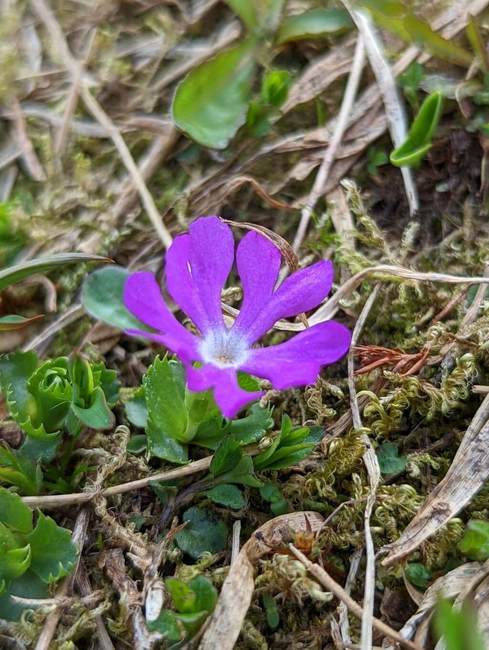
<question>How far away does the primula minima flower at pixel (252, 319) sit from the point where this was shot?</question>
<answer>about 11.2 cm</answer>
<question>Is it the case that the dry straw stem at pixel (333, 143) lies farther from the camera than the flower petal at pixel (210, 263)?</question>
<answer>yep</answer>
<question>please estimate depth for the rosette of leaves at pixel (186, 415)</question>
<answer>about 11.3 cm</answer>
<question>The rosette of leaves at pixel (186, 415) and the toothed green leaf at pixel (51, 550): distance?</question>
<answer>about 2.2 cm</answer>
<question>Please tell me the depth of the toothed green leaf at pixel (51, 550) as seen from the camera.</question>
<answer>about 10.7 cm</answer>
